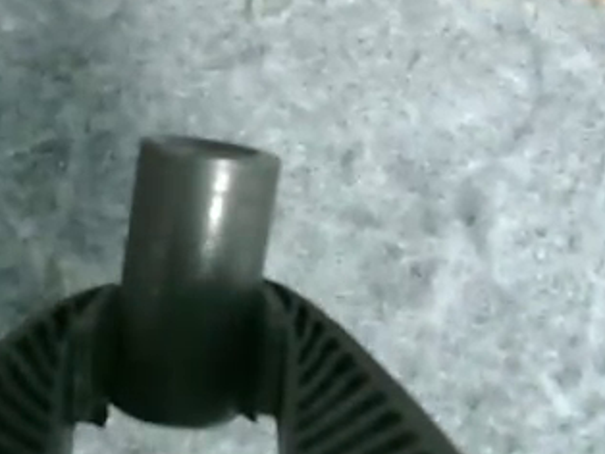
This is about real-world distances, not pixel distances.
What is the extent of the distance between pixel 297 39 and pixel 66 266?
7.1 cm

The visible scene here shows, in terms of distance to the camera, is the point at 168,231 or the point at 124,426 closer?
the point at 168,231

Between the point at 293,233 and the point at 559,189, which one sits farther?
the point at 559,189

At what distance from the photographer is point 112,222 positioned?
0.170m

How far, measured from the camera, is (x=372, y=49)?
7.72 inches

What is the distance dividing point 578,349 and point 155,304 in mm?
116

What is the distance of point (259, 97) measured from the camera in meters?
0.185

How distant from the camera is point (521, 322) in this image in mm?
192

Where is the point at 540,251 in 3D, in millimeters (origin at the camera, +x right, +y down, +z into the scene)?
(52, 5, 197)

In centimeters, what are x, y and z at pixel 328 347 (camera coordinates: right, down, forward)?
(0.3, 1.5, 11.3)

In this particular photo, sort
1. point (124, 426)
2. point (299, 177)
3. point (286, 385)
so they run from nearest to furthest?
point (286, 385), point (124, 426), point (299, 177)

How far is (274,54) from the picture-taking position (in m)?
0.188

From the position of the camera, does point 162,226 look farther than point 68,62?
No

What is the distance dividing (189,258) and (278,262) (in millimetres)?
70

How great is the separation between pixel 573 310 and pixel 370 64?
69mm

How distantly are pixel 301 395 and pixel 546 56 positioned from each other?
13.5 centimetres

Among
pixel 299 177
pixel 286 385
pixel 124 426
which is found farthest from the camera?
pixel 299 177

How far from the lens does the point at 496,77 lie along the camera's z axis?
204 millimetres

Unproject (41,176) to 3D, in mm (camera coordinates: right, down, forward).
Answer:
(-51, -10, 168)

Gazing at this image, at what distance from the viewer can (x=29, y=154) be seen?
16.8 cm

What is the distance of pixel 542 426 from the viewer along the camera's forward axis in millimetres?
188

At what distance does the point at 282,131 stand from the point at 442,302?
1.93 inches

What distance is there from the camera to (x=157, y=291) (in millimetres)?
110
